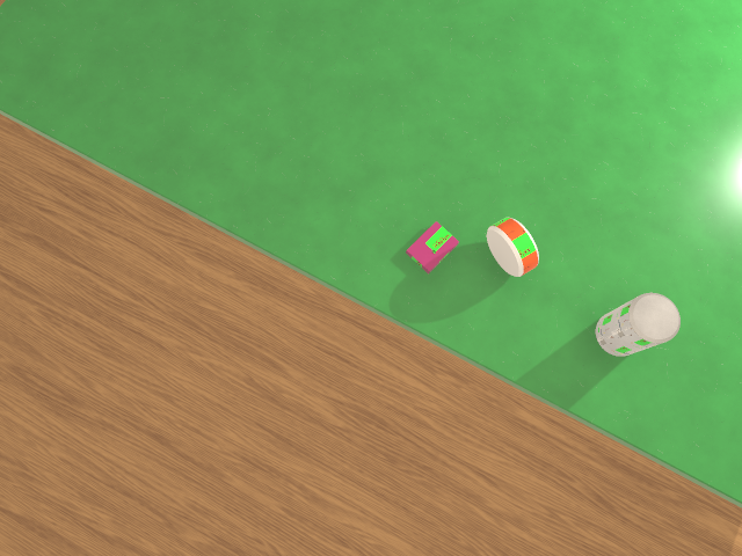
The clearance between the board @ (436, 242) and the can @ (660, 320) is 23 cm.
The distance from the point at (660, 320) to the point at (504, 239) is 22 cm.
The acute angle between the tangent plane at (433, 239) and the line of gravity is 90 degrees.
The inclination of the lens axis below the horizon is 74 degrees.
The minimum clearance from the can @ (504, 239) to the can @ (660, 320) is 12 cm.
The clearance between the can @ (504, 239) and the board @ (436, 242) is 4 cm.
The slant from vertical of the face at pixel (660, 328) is 90 degrees.
